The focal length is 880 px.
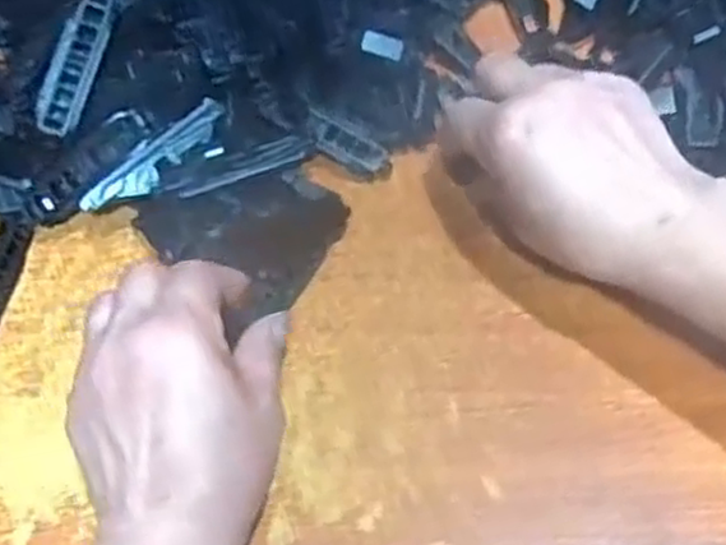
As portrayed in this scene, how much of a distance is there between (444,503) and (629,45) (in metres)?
0.276

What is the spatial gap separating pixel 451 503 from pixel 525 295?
0.109 meters

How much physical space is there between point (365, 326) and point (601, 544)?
0.145 metres

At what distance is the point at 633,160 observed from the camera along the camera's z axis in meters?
0.357

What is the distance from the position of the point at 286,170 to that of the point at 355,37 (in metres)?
0.078

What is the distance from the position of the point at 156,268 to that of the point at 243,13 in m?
0.150

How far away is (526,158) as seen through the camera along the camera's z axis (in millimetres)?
362

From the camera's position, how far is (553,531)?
0.367 m

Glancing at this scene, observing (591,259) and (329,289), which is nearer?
(591,259)

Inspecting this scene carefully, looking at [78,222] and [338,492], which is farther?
[78,222]

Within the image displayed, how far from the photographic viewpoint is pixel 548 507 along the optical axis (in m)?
0.372

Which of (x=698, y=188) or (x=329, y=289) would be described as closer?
(x=698, y=188)

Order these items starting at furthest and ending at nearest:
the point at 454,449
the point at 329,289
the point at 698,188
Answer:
the point at 329,289 → the point at 454,449 → the point at 698,188

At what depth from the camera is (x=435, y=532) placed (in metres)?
0.368

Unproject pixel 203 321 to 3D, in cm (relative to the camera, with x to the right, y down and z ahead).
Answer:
(-6.1, 1.9, 34.4)

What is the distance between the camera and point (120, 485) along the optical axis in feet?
1.062

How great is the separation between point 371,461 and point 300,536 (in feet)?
0.147

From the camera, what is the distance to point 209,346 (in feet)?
1.109

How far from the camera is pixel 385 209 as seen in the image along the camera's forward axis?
45.4 cm

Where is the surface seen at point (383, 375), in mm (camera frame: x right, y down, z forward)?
(9, 48, 402)

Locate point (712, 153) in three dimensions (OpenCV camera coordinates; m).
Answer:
(0.174, -0.058, 0.441)

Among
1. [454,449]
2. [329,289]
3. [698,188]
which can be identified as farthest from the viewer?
[329,289]

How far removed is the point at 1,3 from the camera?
1.685 ft
